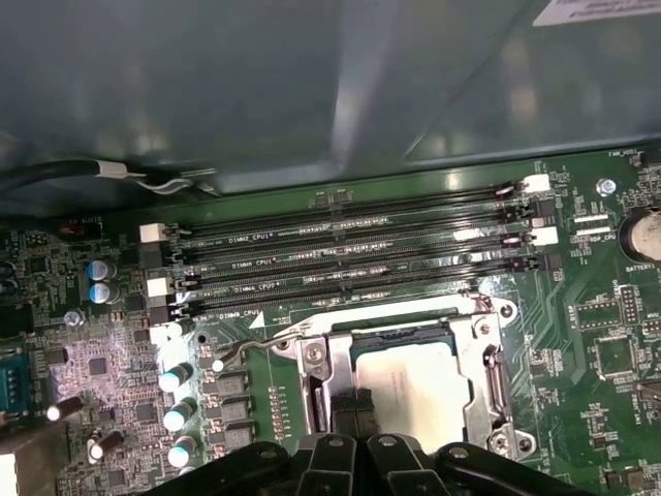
1. Let me know the depth of the point at <297, 466>. [cm] Spell it out.
Ten centimetres
2. What's the distance to the point at <31, 115> from the camera position (cm)? Spell it out.
Nine centimetres
3. Checking: how far is the point at <300, 242> from my camera right now (cm)? Spell it out.
Seventeen centimetres
4. How far from the camera would you say the point at <429, 92> is (cm)? Spell it out.
Ten centimetres
5. What's the camera's distance to the point at <224, 18> (cm)? Spell it out.
Six centimetres
6. Depth reading at the point at <247, 114> (cm)? Spell it out.
Ten centimetres
7. What's the depth of the point at <398, 126> in this frame (cm)? Spell it out.
Twelve centimetres
